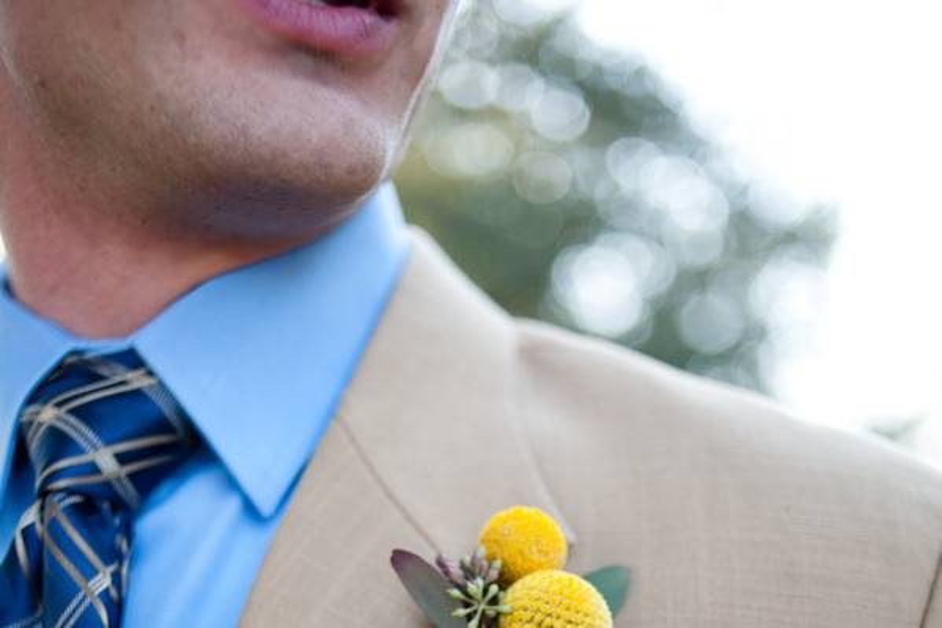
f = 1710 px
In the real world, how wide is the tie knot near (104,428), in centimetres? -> about 4.7 centimetres
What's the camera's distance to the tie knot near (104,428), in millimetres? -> about 559 millimetres
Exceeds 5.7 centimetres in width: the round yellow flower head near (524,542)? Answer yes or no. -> no
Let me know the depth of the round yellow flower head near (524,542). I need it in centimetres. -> about 50.9 centimetres
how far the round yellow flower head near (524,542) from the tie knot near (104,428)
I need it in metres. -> about 0.147 metres
